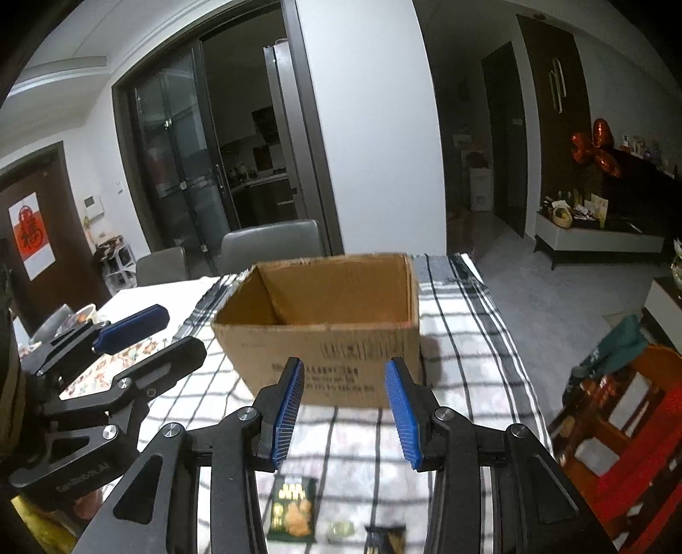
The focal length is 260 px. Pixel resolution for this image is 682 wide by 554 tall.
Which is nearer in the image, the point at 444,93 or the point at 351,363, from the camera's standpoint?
the point at 351,363

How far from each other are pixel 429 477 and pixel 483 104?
3711mm

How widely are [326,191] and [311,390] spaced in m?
1.232

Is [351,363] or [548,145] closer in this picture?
[351,363]

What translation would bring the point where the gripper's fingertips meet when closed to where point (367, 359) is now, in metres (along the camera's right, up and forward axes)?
(0.021, -0.030, 0.129)

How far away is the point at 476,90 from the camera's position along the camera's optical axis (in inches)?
88.99

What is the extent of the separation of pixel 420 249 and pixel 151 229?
2030 millimetres

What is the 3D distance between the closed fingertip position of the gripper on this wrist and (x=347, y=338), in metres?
0.115

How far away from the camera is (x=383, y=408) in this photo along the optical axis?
1.045ft

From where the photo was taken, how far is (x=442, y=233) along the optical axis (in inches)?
54.26

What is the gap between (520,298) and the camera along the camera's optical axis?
1.518 metres

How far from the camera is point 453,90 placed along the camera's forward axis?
8.156 feet

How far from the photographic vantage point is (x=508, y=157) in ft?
7.285

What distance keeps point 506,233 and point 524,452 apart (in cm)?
296.7

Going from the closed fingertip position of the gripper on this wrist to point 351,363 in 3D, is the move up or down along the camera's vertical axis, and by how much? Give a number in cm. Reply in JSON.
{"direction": "down", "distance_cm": 3.6}

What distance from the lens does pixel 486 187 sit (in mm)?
2846

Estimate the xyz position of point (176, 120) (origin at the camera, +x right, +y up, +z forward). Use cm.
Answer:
(-114.1, 117.3, 121.8)

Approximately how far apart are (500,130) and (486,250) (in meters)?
1.603

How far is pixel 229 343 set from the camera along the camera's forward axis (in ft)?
0.931

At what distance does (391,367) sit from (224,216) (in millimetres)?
1806

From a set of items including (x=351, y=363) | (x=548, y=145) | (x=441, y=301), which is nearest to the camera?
(x=351, y=363)

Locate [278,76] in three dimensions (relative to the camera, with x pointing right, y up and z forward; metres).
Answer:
(-0.404, 1.327, 1.165)

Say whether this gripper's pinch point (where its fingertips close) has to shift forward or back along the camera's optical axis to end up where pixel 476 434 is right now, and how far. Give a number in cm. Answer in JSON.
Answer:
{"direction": "back", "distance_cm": 6.3}

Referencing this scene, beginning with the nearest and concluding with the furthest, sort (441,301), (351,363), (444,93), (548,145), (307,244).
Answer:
(351,363)
(441,301)
(307,244)
(548,145)
(444,93)

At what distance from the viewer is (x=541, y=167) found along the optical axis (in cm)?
160.5

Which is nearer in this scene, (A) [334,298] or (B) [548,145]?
(A) [334,298]

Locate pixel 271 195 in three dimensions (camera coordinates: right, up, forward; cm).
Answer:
(-101.0, 134.2, 333.7)
